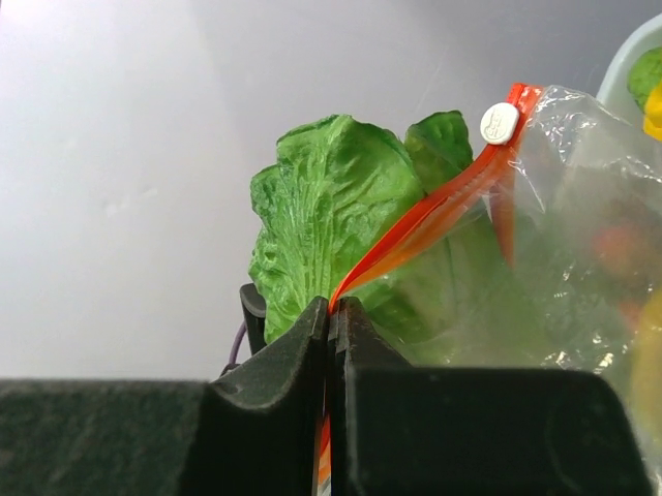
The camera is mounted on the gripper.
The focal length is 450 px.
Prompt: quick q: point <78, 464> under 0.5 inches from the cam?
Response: no

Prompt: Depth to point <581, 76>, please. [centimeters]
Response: 61.4 centimeters

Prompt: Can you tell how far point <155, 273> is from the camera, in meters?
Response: 0.709 meters

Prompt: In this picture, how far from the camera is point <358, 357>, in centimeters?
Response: 9.2 centimeters

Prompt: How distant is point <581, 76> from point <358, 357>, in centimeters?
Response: 68.2 centimeters

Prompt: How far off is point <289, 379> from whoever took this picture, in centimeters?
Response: 7.9 centimeters

